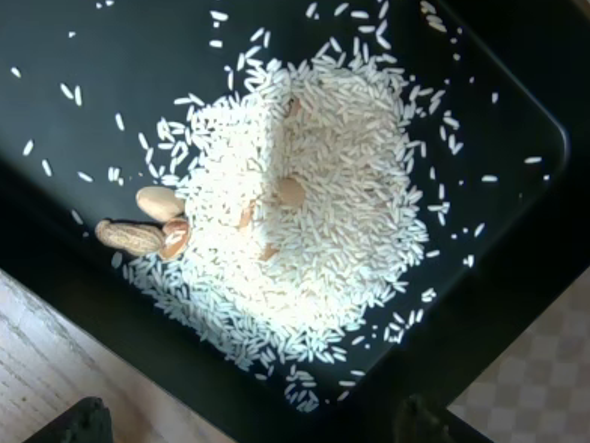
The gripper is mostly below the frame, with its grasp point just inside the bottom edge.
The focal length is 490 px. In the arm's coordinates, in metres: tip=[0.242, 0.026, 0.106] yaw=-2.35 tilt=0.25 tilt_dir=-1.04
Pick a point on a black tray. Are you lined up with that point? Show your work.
Black tray: at (580, 113)
Where the gripper would land: (231, 271)
Offset right in the image: about 0.135 m
Offset up in the image: about 0.066 m
Image right, in the arm's axes = (cos(yaw), sin(yaw)) = (cos(-2.35), sin(-2.35)) = (-0.703, -0.711)
Image up, in the arm's axes = (-sin(yaw), cos(yaw)) = (0.711, -0.703)
Move = offset right * image right + offset up * image up = 0.135 * (-0.703, -0.711) + 0.066 * (0.711, -0.703) = (-0.048, -0.142) m
Goal = tip + move = (0.242, 0.026) + (-0.048, -0.142) = (0.194, -0.116) m
Length of the move = sqrt((-0.048)^2 + (-0.142)^2) = 0.150 m
Lined up (within 0.02 m)? 0.150 >= 0.02, so no
